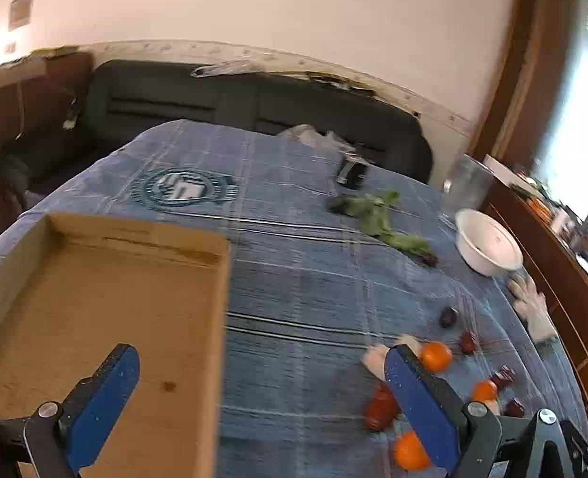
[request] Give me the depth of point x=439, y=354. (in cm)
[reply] 24.2 cm
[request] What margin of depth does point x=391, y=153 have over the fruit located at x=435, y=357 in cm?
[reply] 106.9 cm
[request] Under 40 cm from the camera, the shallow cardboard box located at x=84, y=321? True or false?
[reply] True
